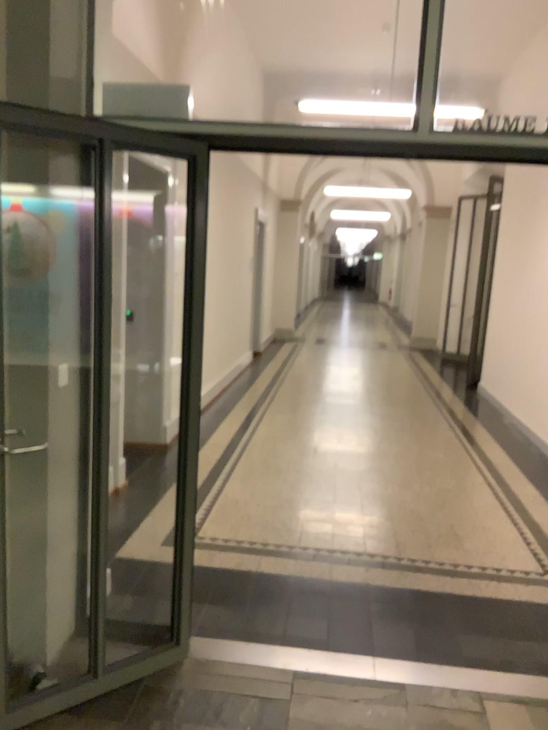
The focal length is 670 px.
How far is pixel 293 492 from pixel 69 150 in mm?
3023

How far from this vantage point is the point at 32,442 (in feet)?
8.18

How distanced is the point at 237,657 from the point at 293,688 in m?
0.29

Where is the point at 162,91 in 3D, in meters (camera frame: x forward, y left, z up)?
(2.81, 0.46, 1.15)

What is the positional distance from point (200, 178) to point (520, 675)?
7.88 feet

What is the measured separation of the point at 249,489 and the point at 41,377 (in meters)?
2.54

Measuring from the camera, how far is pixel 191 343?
2.64 m

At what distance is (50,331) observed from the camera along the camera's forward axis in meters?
2.50

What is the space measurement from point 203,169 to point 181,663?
198 cm

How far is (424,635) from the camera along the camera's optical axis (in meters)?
3.07

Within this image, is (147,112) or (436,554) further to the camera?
(436,554)

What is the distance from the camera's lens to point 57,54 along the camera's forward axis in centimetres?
247

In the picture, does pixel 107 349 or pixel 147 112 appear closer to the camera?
pixel 107 349

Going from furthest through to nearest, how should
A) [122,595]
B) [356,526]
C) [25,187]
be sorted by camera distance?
[356,526]
[122,595]
[25,187]

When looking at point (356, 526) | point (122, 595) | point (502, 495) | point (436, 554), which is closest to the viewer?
point (122, 595)

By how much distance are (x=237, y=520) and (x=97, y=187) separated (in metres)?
2.59

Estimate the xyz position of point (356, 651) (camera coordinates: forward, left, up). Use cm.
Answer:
(291, -36, -125)

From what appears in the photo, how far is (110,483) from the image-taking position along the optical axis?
2.46 metres

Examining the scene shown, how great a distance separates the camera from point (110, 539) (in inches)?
131

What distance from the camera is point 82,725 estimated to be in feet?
7.83

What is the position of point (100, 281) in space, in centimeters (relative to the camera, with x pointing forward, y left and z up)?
(232, 60, 29)

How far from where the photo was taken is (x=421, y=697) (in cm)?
263
